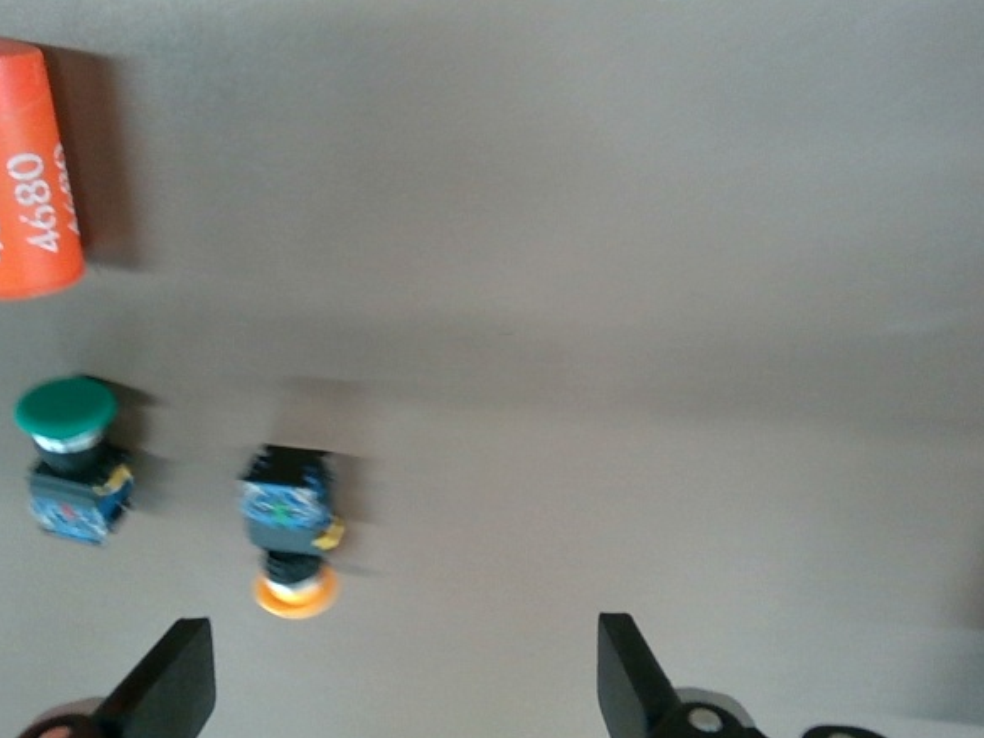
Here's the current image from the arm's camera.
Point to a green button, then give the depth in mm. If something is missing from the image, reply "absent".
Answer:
(68, 413), 283 mm
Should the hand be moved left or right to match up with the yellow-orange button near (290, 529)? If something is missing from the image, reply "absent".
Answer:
My answer: left.
